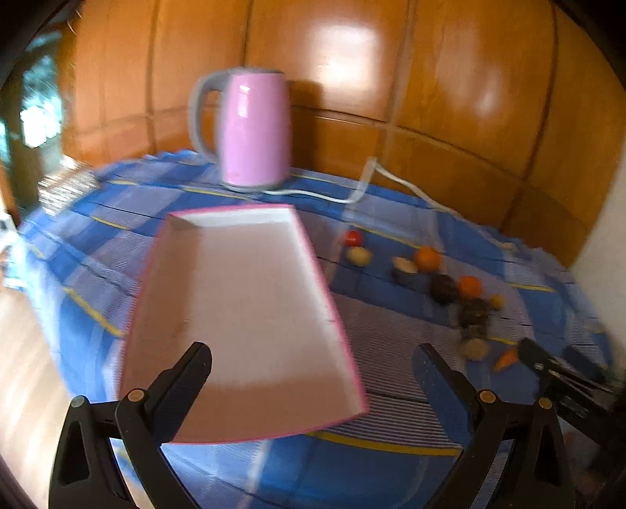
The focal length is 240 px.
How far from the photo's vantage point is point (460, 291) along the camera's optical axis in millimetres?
283

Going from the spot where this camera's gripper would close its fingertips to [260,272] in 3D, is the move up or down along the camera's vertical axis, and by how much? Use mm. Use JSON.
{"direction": "up", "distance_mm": 35}

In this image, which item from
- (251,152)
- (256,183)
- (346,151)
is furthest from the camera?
(346,151)

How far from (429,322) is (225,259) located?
0.831ft

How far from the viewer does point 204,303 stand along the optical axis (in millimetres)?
228

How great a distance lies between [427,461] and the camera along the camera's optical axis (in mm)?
136

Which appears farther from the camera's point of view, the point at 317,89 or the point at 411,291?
the point at 317,89

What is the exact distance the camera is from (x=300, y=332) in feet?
0.71

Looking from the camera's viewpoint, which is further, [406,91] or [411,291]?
[406,91]

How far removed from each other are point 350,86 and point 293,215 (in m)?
0.36

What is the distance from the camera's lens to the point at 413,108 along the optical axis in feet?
1.31

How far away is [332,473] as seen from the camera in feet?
0.43

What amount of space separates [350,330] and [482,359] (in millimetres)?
169

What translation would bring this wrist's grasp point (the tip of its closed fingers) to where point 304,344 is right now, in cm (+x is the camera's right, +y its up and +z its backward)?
(-0.5, -2.9, -7.8)

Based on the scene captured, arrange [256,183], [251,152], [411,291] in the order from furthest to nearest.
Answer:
[256,183]
[251,152]
[411,291]

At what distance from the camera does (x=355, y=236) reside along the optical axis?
32.6 cm

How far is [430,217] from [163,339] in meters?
0.49

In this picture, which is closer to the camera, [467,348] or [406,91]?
[467,348]

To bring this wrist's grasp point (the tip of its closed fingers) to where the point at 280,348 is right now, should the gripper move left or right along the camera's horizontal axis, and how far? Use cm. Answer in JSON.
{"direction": "left", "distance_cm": 2.7}

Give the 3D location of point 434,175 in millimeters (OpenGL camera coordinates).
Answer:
(292, 229, -480)

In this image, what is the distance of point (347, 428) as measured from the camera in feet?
0.52

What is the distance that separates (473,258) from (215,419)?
0.46 m

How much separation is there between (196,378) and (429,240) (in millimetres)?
409

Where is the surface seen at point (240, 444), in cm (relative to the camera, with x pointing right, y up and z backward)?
(-5.3, -13.0, -14.2)

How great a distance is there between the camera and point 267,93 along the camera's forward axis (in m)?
0.32

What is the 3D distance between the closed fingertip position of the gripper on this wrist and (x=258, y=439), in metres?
0.08

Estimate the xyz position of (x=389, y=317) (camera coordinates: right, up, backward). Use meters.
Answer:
(0.086, -0.049, -0.251)
